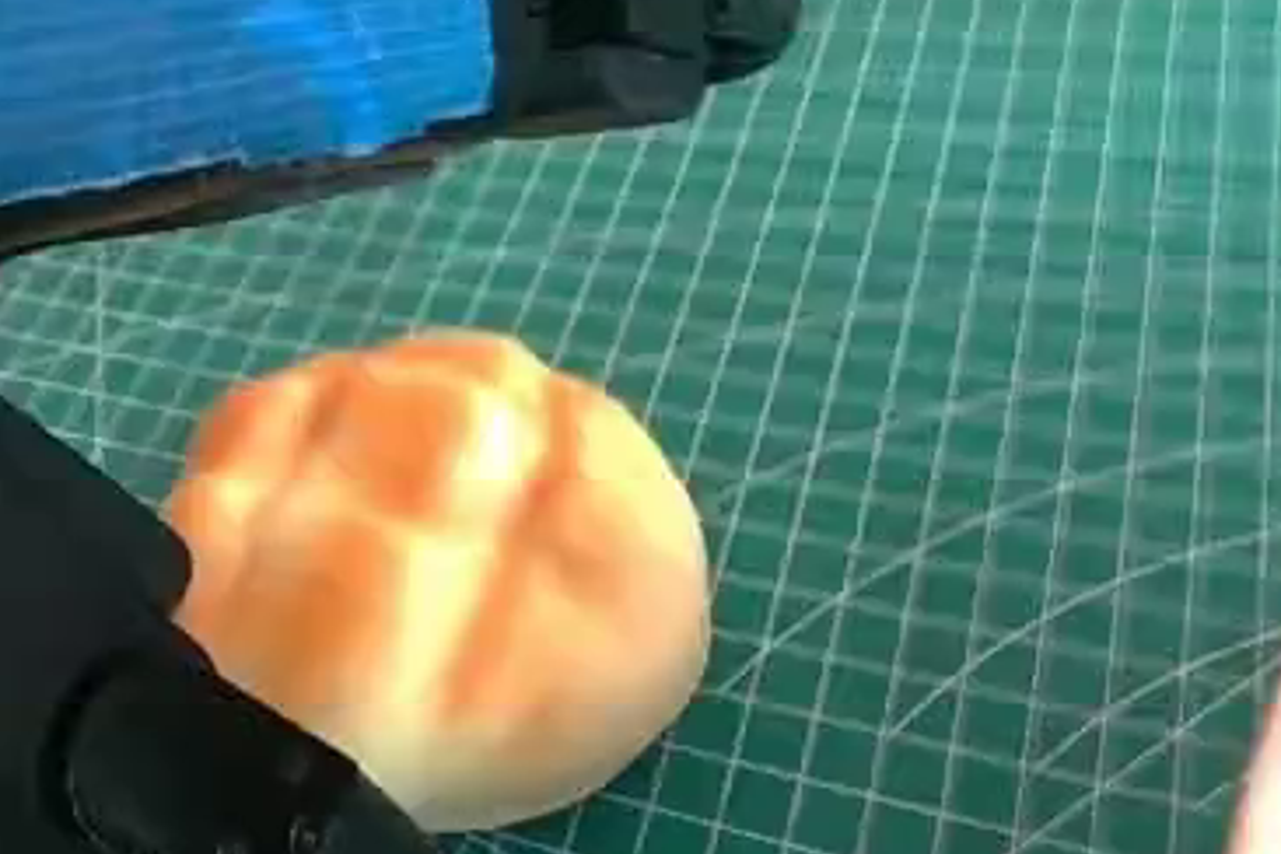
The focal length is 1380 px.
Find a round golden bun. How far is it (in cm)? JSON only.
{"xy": [442, 544], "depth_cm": 16.9}
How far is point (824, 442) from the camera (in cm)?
23.0
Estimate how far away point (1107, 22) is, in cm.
28.1
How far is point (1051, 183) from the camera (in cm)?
25.6
